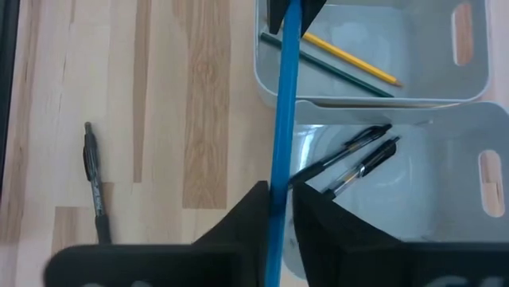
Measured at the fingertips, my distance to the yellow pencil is 242 mm.
